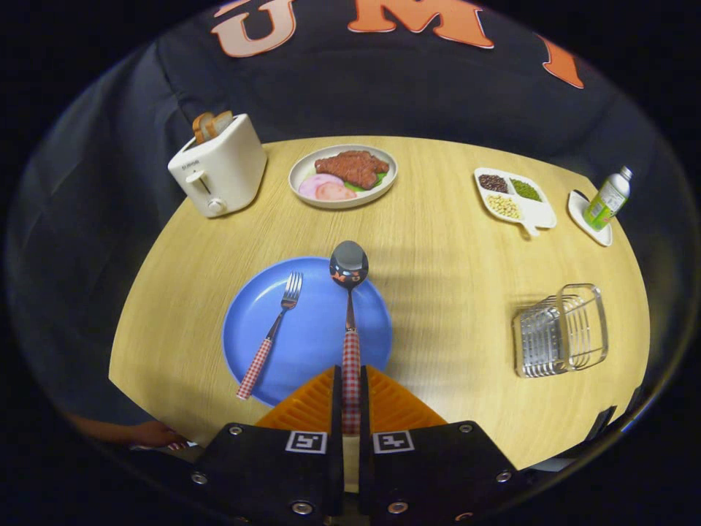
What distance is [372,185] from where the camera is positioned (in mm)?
398

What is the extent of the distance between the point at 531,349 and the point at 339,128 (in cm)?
75.6

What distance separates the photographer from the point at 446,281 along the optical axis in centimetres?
29.2

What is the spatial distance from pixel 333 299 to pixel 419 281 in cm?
11.2

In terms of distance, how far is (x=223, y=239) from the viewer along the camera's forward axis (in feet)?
1.256

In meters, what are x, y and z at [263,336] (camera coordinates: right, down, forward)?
(-0.107, 0.102, 0.266)

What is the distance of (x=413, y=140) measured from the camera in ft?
1.716

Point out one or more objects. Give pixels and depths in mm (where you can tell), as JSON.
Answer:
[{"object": "blue plate", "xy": [316, 337], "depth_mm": 264}, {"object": "small bottle", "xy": [607, 197]}, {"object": "wire cutlery holder", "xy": [560, 329]}, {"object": "white toaster", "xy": [218, 174], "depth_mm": 328}, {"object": "fork", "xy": [271, 337], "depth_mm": 244}, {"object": "spoon", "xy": [348, 281], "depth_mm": 242}]

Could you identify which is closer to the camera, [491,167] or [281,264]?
[281,264]

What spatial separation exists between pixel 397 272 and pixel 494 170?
1.145 ft

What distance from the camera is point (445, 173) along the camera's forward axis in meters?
0.424

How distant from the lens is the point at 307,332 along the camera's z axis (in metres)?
0.269

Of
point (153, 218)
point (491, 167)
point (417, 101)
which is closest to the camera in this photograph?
point (491, 167)

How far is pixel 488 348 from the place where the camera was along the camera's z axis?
0.763 ft

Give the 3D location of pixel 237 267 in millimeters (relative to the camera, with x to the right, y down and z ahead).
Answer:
(-175, 7, 343)

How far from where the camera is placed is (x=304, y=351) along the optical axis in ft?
0.837

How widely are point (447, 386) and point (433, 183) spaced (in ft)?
1.263

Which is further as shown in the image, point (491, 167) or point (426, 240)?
point (491, 167)
